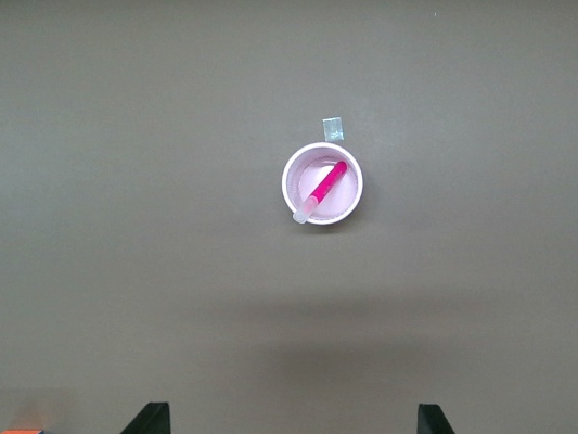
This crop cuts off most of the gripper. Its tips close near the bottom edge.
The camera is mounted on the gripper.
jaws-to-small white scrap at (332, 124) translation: 0.9 inches to the right, 7.8 inches up, 15.8 inches forward
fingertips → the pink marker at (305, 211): 12.6 inches
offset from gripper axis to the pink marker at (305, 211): 0.4 inches to the left, 3.3 inches up
